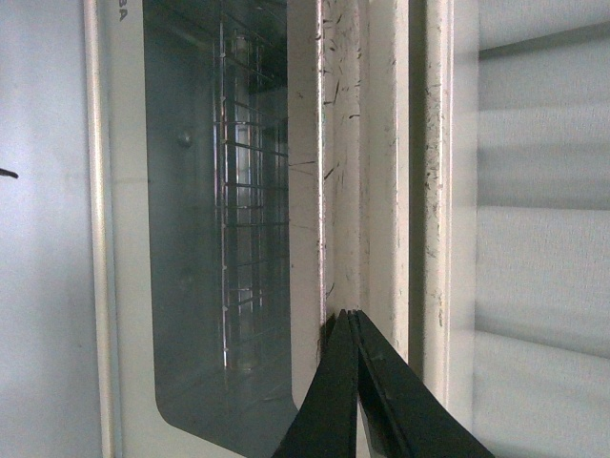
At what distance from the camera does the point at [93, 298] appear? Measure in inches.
8.8 inches

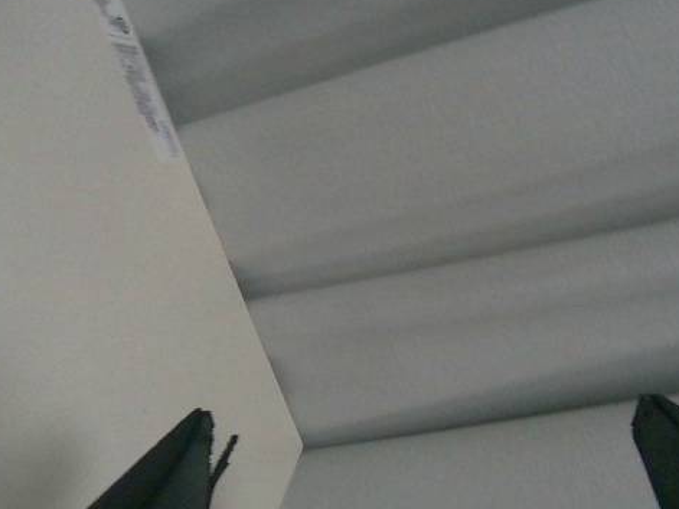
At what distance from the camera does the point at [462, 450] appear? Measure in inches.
12.1 inches

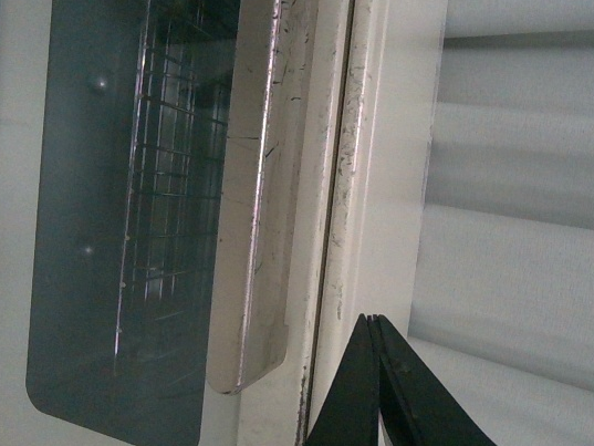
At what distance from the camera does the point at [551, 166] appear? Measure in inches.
11.5 inches

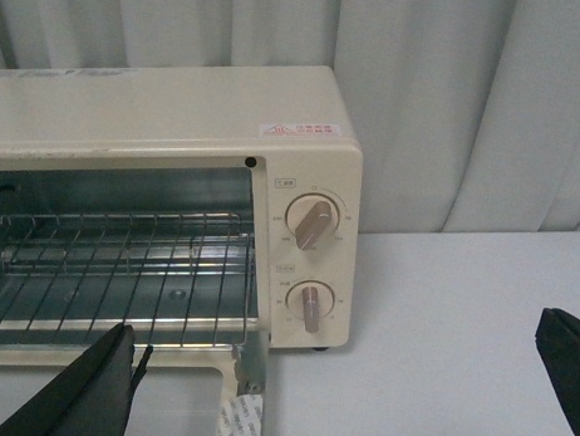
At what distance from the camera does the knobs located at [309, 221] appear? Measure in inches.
13.1 inches

